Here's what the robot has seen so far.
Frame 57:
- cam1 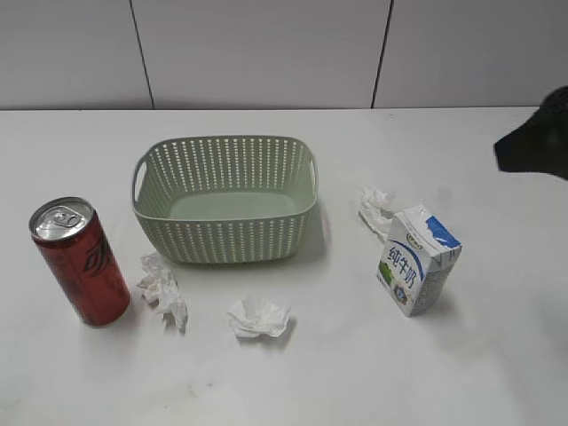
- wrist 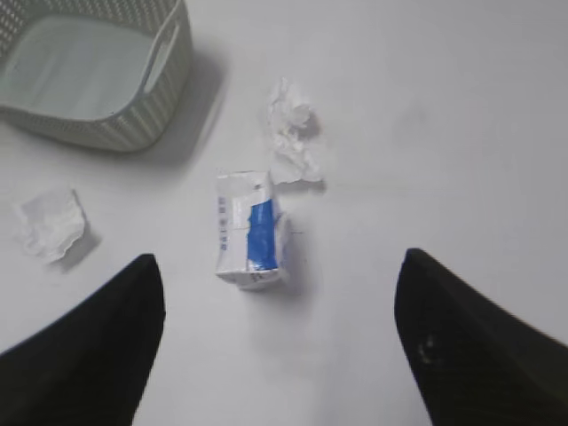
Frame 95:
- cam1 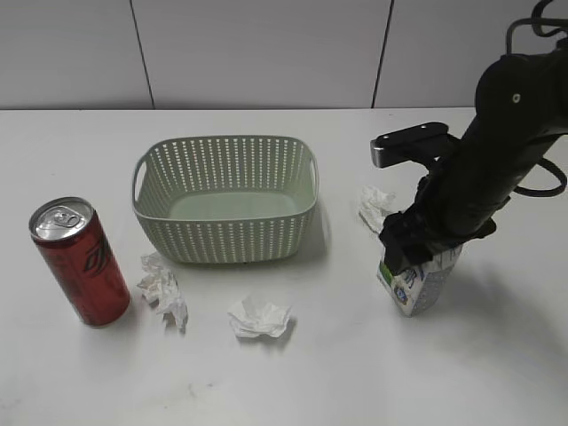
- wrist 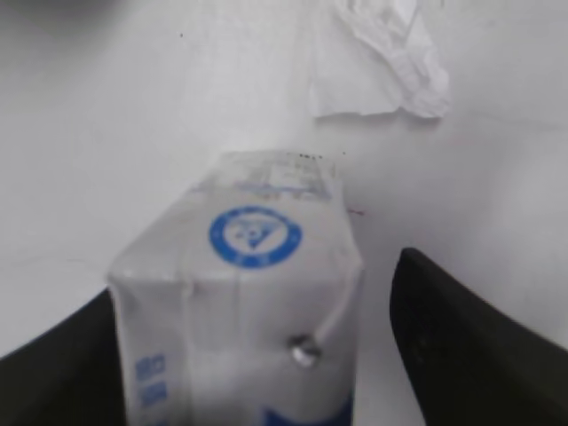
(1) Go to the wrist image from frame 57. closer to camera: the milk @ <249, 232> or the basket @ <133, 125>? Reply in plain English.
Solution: Should be the milk.
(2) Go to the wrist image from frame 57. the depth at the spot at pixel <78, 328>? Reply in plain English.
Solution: The camera is 8.3 centimeters from the spot at pixel <78, 328>.
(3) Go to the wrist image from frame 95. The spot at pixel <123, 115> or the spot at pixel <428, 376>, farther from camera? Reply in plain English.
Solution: The farther one is the spot at pixel <123, 115>.
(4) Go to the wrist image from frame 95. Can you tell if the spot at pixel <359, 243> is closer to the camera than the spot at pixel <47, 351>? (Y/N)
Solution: N
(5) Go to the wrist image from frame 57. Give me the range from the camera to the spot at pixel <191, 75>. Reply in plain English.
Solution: Around 40.3 centimeters.
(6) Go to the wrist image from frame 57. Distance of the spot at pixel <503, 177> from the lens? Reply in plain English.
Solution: That's 35.2 centimeters.
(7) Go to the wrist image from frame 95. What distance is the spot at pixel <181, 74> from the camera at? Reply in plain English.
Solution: Estimated at 14.7 centimeters.
